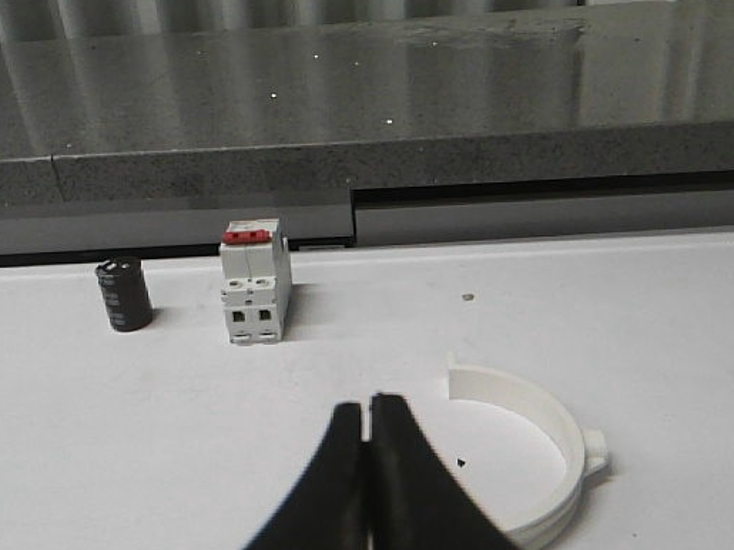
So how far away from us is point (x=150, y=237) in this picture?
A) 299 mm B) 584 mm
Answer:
B) 584 mm
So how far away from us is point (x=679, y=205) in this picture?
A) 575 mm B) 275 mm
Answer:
A) 575 mm
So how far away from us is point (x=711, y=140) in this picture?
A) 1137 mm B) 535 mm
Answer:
B) 535 mm
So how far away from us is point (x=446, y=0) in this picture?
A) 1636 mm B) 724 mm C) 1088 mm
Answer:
C) 1088 mm
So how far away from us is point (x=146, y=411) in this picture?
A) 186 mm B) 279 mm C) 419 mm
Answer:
C) 419 mm
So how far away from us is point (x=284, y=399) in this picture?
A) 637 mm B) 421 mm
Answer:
B) 421 mm
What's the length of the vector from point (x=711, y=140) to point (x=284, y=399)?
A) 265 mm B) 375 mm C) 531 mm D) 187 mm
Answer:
B) 375 mm
